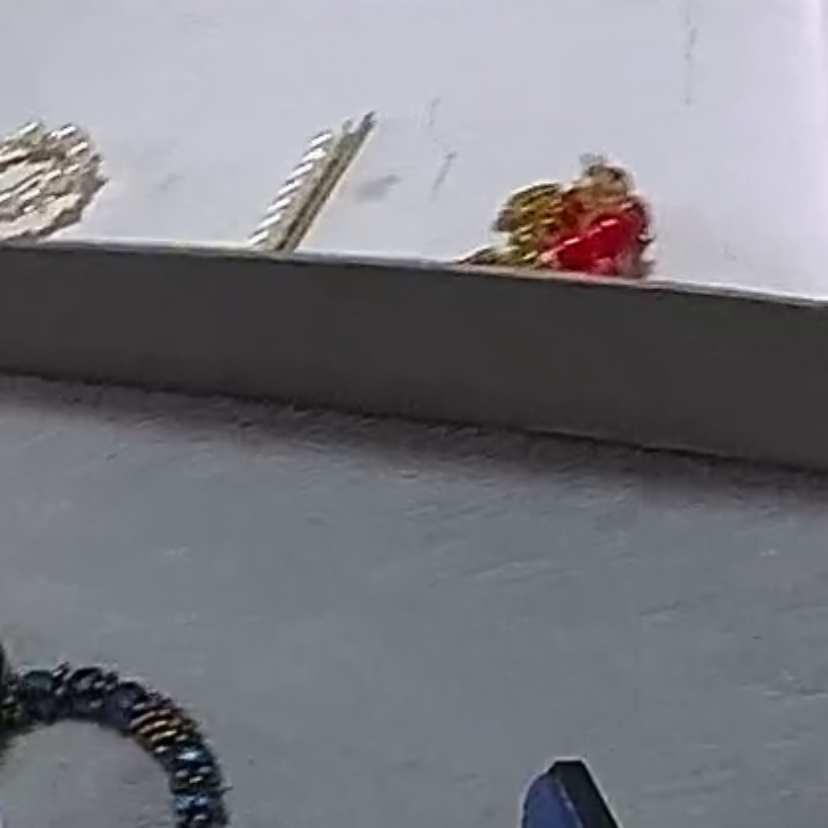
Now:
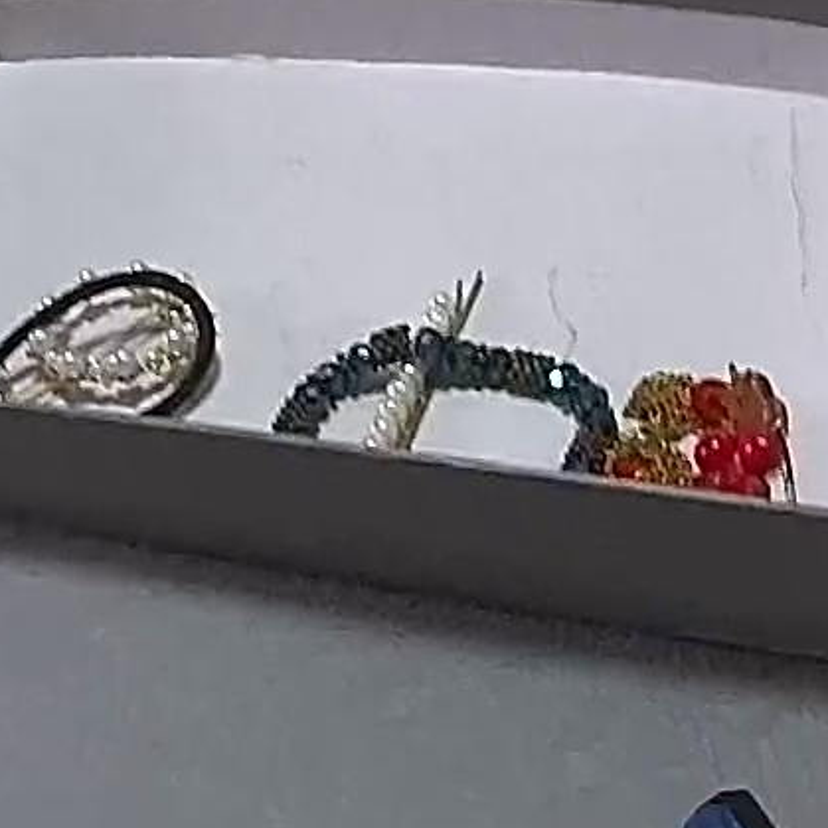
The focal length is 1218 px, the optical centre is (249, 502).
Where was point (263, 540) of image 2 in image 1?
[124, 357]
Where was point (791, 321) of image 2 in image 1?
[673, 135]
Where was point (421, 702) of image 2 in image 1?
[274, 503]
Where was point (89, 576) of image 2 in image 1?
out of view
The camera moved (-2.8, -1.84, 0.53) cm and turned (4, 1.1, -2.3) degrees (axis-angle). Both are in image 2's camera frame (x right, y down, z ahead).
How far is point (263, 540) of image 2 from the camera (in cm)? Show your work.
In image 1: (124, 357)
Lens distortion: small
With the camera's turn undone = (124, 357) rotated by (-4, -1.1, 2.3) degrees = (105, 437)
Shift in x = 105 - 263 = -158 px
Pixels from centre = 105 - 249 = -144 px
Depth = (focal length * move right - pixels from centre * move ahead) / shift = (1218 * (-2.8) - (-144) * 0.53) / (-158) = (-3410.4 - (-76.32)) / (-158) = -3334.08 / (-158) = 21.1 cm
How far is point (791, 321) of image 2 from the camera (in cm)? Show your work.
In image 1: (673, 135)
Lens distortion: too large to triangulate
Depth by eye ≈ 23.9 cm
